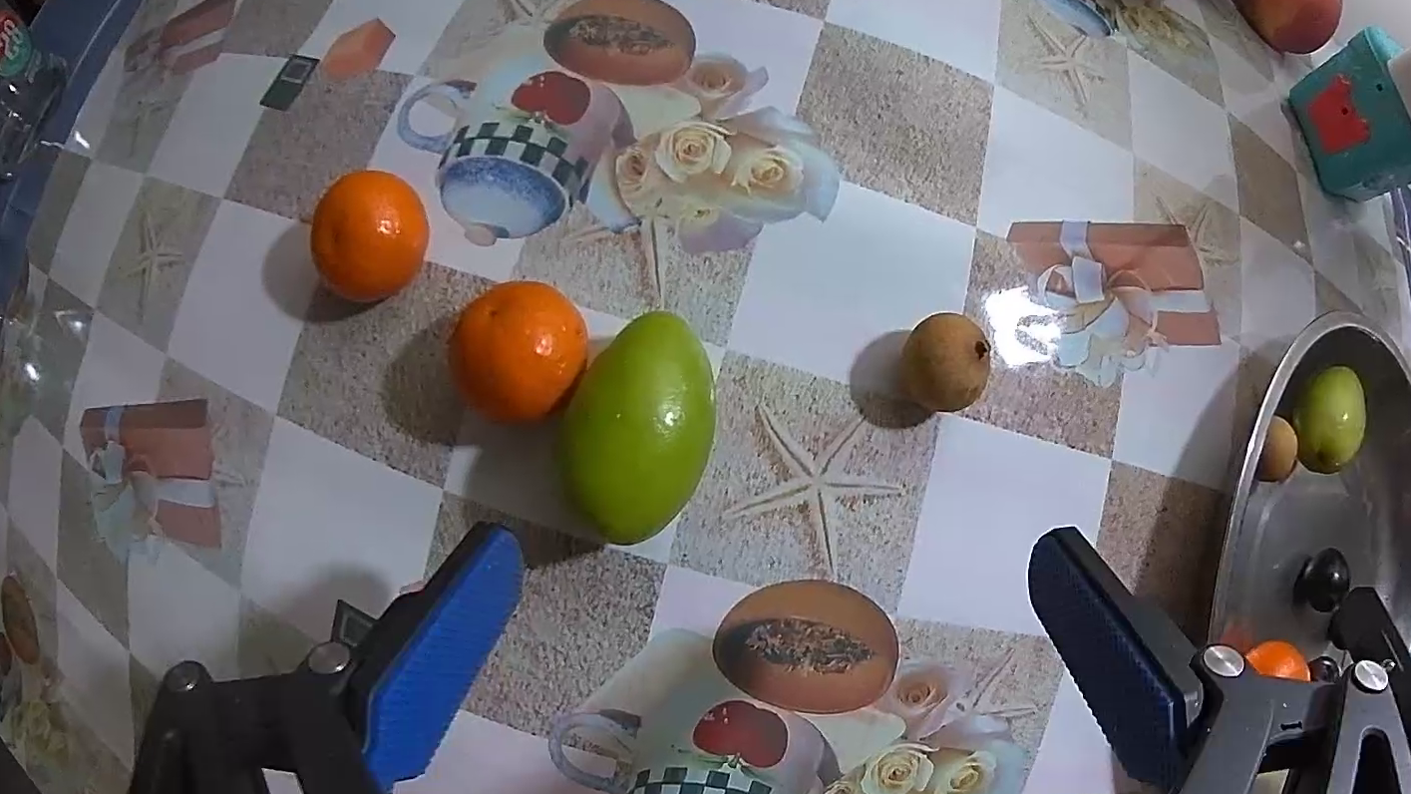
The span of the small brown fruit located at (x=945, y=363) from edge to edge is 2.4 cm.
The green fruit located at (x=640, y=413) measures 4.7 cm across.
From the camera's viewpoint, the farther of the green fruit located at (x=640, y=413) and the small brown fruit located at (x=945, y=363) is the small brown fruit.
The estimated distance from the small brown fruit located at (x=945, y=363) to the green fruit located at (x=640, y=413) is 7.8 cm.
